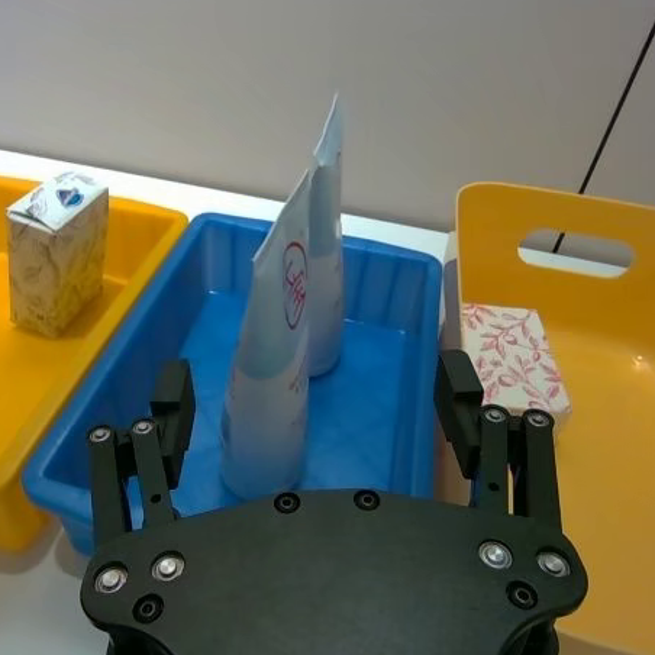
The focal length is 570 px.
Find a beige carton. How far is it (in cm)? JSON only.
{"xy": [55, 251], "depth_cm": 34.2}
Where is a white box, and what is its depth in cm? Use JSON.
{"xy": [512, 360], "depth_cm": 38.2}
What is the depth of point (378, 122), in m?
0.519
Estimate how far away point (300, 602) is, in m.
0.098
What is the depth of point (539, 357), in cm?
38.5
